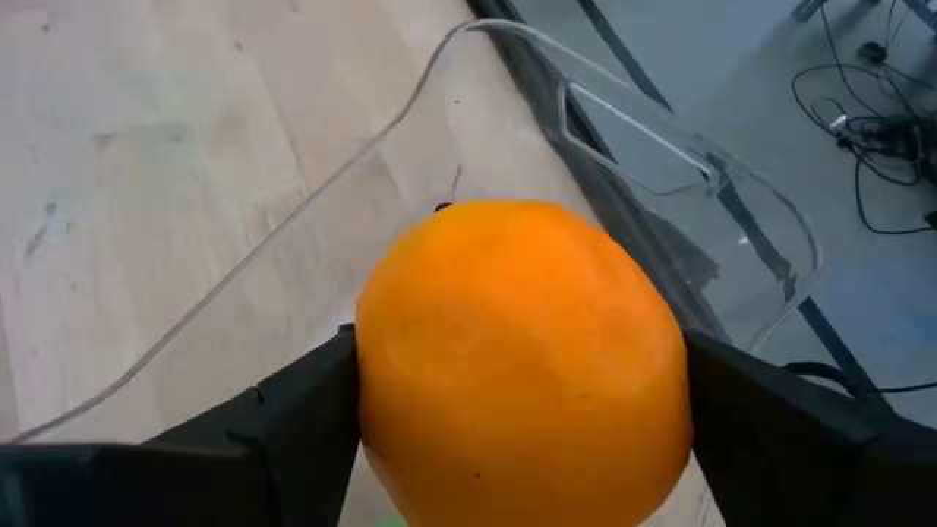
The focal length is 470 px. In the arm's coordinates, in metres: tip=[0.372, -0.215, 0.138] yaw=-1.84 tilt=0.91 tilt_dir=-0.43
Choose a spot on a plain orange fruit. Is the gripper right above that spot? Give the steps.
Plain orange fruit: pixel (523, 363)
Going straight down, the gripper lands at: (517, 344)
Error right in the picture ≈ -0.009 m
Error up in the picture ≈ -0.014 m
Picture right, in the arm's axes = (cos(yaw), sin(yaw)) = (cos(-1.84), sin(-1.84)) = (-0.266, -0.964)
Picture up, in the arm's axes = (-sin(yaw), cos(yaw)) = (0.964, -0.266)
Move = error right × picture right + error up × picture up = -0.009 × (-0.266, -0.964) + (-0.014) × (0.964, -0.266) = (-0.011, 0.012) m
Goal = tip + move = (0.372, -0.215) + (-0.011, 0.012) = (0.361, -0.203) m
Distance to move = √((-0.011)² + 0.012²) = 0.016 m
Lined up (within 0.02 m)? 0.016 < 0.02, so yes
